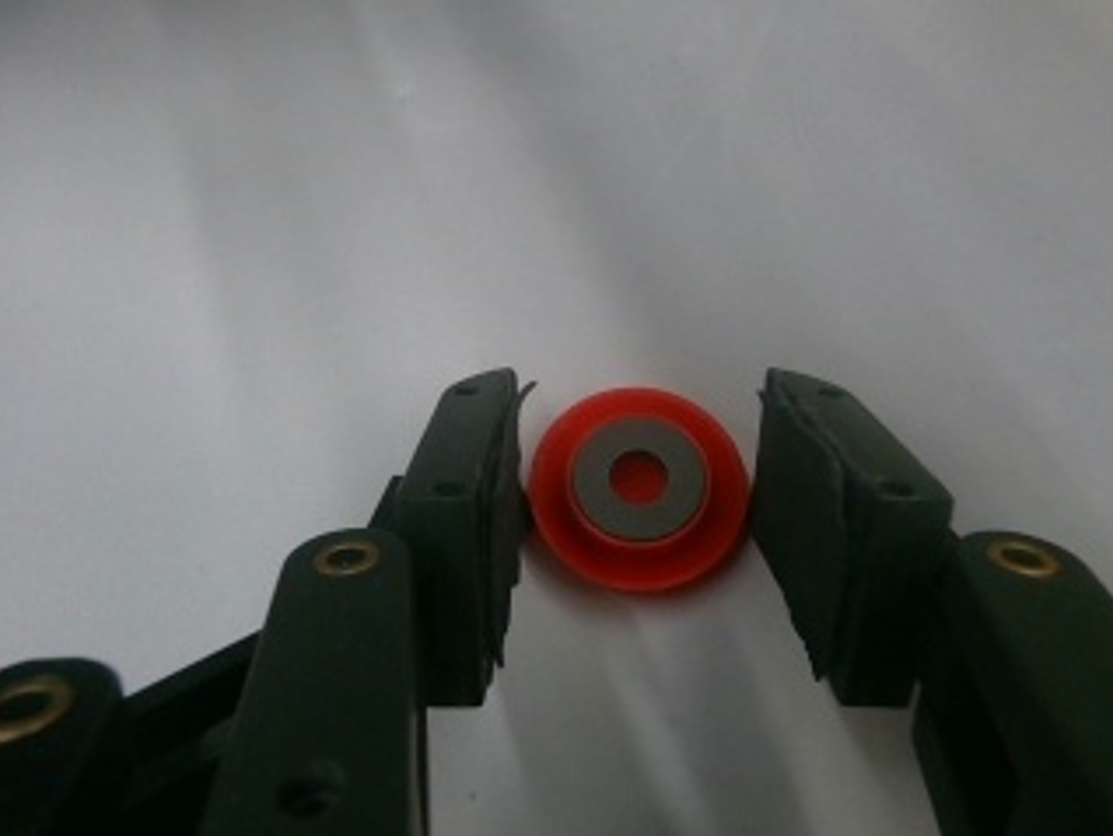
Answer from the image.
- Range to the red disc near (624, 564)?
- 10.0 cm.
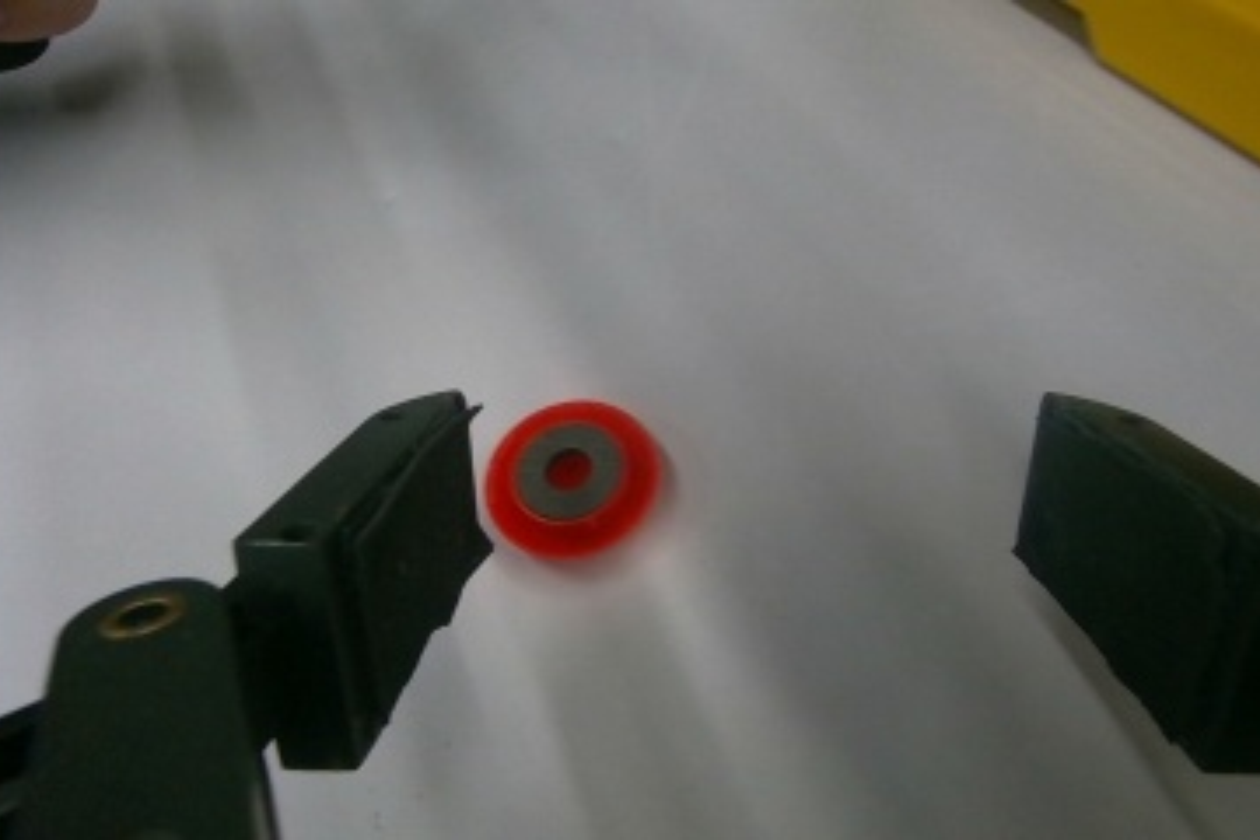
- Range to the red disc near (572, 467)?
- 12.7 cm.
